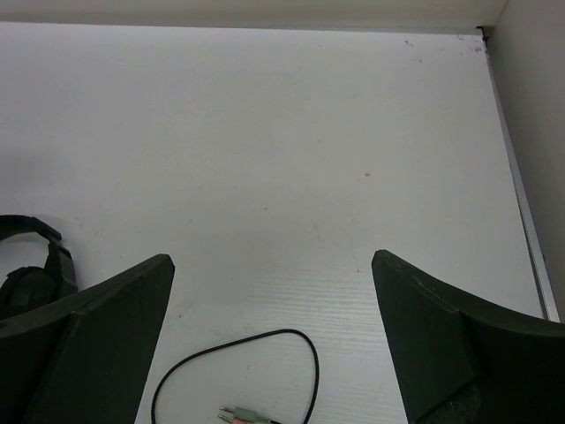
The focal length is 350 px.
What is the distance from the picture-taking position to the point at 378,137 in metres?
0.437

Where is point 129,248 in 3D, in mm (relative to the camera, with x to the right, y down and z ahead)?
(-171, 38, 385)

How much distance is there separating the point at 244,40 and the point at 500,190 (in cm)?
41.8

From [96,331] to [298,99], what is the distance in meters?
0.433

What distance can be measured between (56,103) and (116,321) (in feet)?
1.711

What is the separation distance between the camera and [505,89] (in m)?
0.495

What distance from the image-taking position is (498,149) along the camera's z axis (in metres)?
0.420

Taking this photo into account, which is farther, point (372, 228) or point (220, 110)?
point (220, 110)

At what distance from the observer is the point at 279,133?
448 mm

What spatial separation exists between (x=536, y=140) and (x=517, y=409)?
47.0cm

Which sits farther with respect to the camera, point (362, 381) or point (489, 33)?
point (489, 33)

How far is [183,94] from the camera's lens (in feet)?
1.608

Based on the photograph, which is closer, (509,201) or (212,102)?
(509,201)

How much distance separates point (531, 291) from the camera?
340 mm

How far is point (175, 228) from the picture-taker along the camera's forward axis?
1.290 feet

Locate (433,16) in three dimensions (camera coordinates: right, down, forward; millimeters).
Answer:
(234, -310, 539)

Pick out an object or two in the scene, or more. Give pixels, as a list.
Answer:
- plug [249,412]

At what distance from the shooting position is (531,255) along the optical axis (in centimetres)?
36.2
